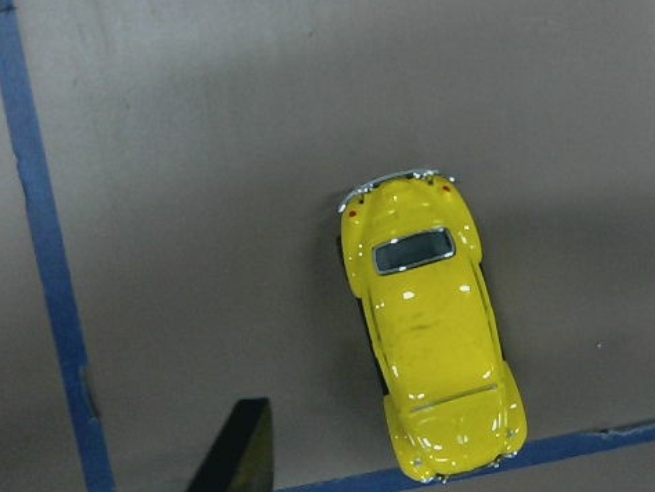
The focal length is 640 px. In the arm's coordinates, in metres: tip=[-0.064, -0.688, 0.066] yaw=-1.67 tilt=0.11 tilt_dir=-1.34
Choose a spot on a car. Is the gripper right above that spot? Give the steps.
Car: at (430, 322)
Spot straight below the gripper: (437, 358)
Offset right in the picture ≈ -0.002 m
Offset up in the picture ≈ 0.012 m
Picture right, in the arm's axes = (cos(yaw), sin(yaw)) = (cos(-1.67), sin(-1.67)) = (-0.099, -0.995)
Picture up, in the arm's axes = (-sin(yaw), cos(yaw)) = (0.995, -0.099)
Move = offset right * picture right + offset up * picture up = -0.002 * (-0.099, -0.995) + 0.012 * (0.995, -0.099) = (0.012, 0.001) m
New position = tip + move = (-0.064, -0.688) + (0.012, 0.001) = (-0.052, -0.687) m
Length of the move = sqrt(0.012^2 + 0.001^2) = 0.012 m
Lined up (within 0.02 m)? 0.012 < 0.02, so yes
